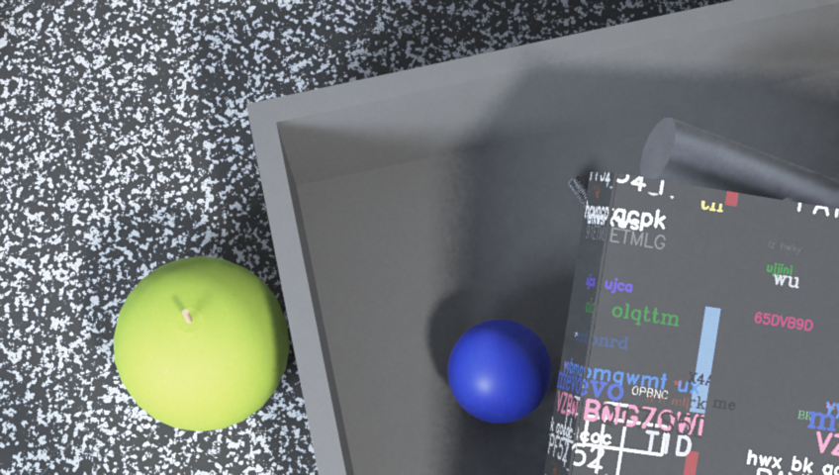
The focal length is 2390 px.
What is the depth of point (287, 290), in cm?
91.2
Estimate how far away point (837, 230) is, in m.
0.85
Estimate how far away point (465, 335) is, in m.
0.94
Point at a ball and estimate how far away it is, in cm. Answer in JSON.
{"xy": [500, 371], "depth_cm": 93.0}
